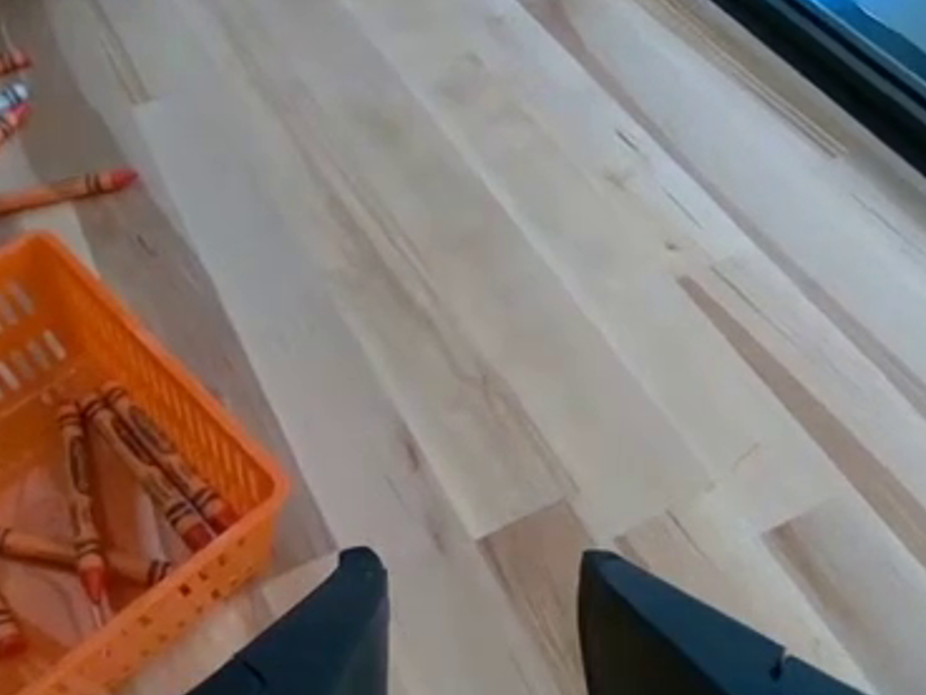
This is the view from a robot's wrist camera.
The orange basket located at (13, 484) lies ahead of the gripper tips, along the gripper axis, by 0.182 m.
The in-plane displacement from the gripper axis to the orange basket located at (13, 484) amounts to 0.162 m left and 0.064 m down.
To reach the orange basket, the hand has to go left.
